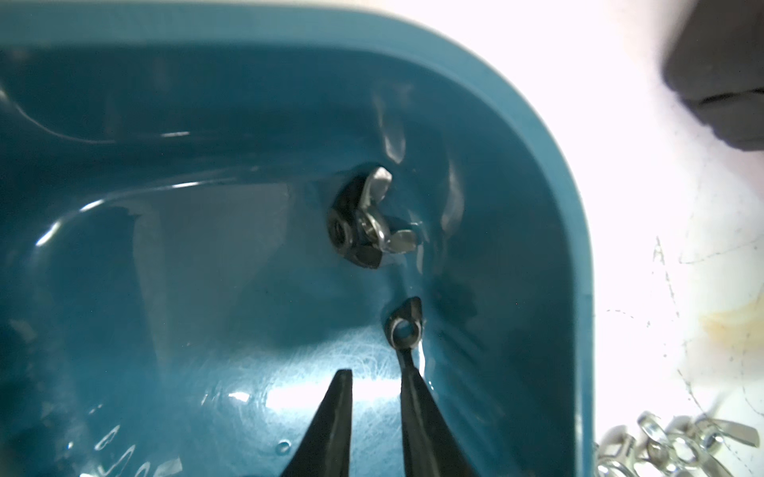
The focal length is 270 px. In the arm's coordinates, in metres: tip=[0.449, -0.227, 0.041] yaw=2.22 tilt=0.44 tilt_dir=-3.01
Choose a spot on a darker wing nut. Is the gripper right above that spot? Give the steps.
Darker wing nut: pixel (404, 330)
Where the gripper would land: (365, 351)
Offset right in the image ≈ 0.017 m
Offset up in the image ≈ 0.009 m
Image right, in the arm's axes = (cos(yaw), sin(yaw)) = (cos(2.22), sin(2.22)) = (-0.605, 0.797)
Image up, in the arm's axes = (-sin(yaw), cos(yaw)) = (-0.797, -0.605)
Move = offset right * image right + offset up * image up = 0.017 * (-0.605, 0.797) + 0.009 * (-0.797, -0.605) = (-0.017, 0.008) m
Goal = tip + move = (0.449, -0.227) + (-0.017, 0.008) = (0.432, -0.219) m
Distance to move = sqrt((-0.017)^2 + 0.008^2) = 0.019 m
Lined up (within 0.02 m)? 0.019 < 0.02, so yes
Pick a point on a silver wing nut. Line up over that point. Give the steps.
Silver wing nut: pixel (383, 234)
Where the gripper would land: (365, 351)
Offset right in the image ≈ 0.005 m
Offset up in the image ≈ 0.049 m
Image right, in the arm's axes = (cos(yaw), sin(yaw)) = (cos(2.22), sin(2.22)) = (-0.605, 0.797)
Image up, in the arm's axes = (-sin(yaw), cos(yaw)) = (-0.797, -0.605)
Move = offset right * image right + offset up * image up = 0.005 * (-0.605, 0.797) + 0.049 * (-0.797, -0.605) = (-0.042, -0.026) m
Goal = tip + move = (0.449, -0.227) + (-0.042, -0.026) = (0.407, -0.253) m
Distance to move = sqrt((-0.042)^2 + (-0.026)^2) = 0.049 m
Lined up before moving (within 0.02 m)? 0.049 >= 0.02, so no
